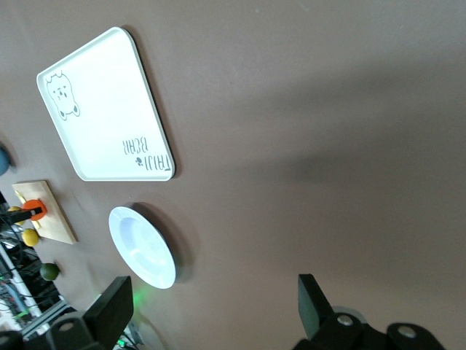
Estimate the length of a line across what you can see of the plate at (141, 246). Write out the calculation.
Physical span ≈ 21.8 cm
Edge pixels: (115, 207), (169, 287)
Apparent span = sqrt((169 - 115)^2 + (287 - 207)^2) = 97 px
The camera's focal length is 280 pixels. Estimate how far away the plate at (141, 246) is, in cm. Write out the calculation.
Distance = focal length * physical span / apparent span = 280 * 21.8 / 97 = 62.9 cm
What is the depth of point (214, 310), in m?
0.64
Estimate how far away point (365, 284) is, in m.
0.38
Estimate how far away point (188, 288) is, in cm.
66.7
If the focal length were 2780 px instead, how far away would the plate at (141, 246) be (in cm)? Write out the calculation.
Distance = focal length * physical span / apparent span = 2780 * 21.8 / 97 = 624.8 cm
